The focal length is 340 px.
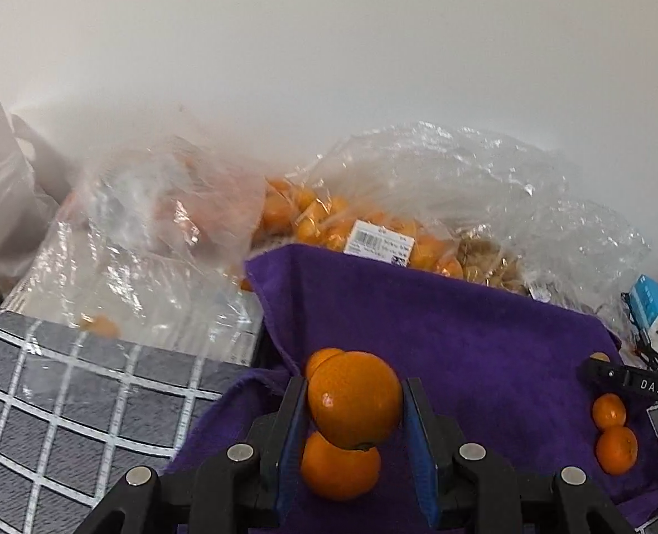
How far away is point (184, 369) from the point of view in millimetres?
190

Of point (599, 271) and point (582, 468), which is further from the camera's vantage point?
point (599, 271)

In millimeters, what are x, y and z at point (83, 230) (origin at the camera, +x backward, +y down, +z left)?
(-205, -31, 181)

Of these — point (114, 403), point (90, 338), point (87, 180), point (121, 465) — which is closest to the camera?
point (121, 465)

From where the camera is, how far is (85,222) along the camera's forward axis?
0.21 m

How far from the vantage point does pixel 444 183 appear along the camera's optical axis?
34.0 centimetres

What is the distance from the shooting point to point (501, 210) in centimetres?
34.6

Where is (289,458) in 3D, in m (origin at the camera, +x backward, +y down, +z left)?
(-0.075, 0.047, 0.011)

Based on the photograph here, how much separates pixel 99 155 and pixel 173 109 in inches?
5.41

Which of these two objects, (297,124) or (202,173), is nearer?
(202,173)

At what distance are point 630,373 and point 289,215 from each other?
335mm

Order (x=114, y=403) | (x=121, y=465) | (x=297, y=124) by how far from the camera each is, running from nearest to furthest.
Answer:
(x=121, y=465) < (x=114, y=403) < (x=297, y=124)

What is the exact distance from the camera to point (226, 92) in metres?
0.34

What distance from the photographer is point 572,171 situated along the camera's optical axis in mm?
362

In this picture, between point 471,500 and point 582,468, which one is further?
point 582,468

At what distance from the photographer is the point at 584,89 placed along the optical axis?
0.980 ft

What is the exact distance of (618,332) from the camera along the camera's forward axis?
31.2cm

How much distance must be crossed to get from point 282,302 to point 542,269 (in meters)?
0.28

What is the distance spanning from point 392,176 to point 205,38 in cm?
26.3

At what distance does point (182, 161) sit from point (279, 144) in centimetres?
14.3

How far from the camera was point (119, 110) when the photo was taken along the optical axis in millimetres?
341

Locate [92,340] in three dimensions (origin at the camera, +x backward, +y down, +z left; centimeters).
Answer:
(-18.0, 4.3, 15.5)

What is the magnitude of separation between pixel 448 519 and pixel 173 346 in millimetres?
189
